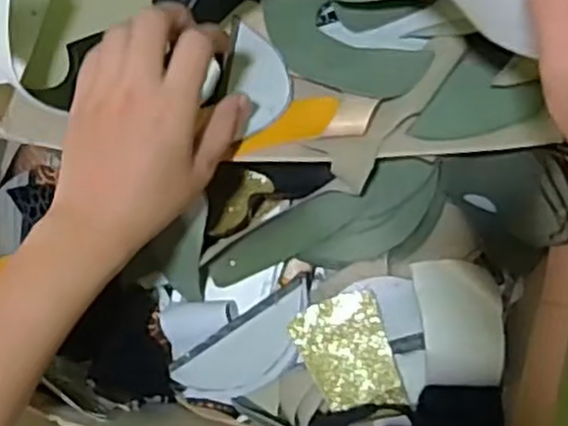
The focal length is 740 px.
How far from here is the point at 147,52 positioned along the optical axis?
365 mm

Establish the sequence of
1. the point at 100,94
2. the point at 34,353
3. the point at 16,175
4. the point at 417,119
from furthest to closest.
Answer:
the point at 16,175 > the point at 417,119 > the point at 100,94 > the point at 34,353

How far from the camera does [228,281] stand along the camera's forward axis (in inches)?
19.06

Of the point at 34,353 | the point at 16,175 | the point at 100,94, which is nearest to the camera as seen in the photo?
the point at 34,353

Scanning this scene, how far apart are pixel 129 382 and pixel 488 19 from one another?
0.282 m

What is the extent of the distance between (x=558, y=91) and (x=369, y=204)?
0.180 metres

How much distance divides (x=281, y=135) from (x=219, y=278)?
0.358ft

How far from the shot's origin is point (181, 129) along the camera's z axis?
363 millimetres

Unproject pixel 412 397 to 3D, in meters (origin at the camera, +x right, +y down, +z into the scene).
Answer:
(0.074, 0.108, 0.446)

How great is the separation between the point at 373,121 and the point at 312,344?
0.132m

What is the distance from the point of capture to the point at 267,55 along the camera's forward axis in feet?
1.539

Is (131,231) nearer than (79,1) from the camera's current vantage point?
Yes

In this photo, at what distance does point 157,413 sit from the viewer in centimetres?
43.2

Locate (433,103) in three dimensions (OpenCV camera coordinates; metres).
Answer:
(0.083, -0.062, 0.434)

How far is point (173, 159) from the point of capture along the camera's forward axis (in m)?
0.363

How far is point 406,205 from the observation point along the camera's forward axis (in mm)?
448

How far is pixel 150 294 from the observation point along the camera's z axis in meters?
0.487

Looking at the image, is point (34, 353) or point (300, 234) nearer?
point (34, 353)

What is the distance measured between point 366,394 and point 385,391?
0.45 inches

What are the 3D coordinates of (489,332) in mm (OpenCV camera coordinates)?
(114, 68, 435)

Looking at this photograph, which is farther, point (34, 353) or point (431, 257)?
point (431, 257)

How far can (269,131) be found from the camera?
1.432 ft

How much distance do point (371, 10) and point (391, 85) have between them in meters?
0.085
